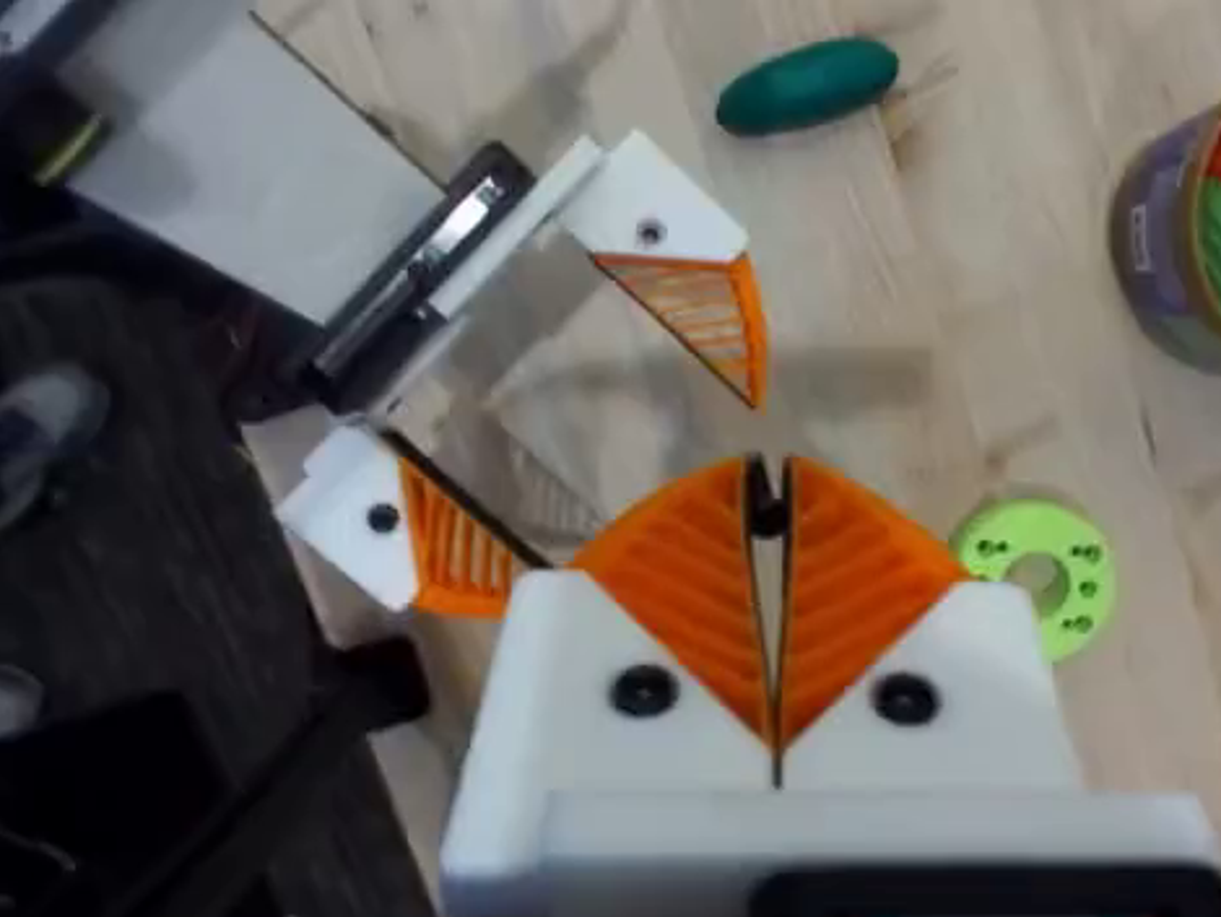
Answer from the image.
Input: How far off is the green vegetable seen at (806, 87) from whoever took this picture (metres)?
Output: 0.450 m or so.
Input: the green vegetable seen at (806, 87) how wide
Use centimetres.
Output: 3.4 cm
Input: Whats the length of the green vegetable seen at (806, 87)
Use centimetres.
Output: Roughly 9.2 cm at its longest.
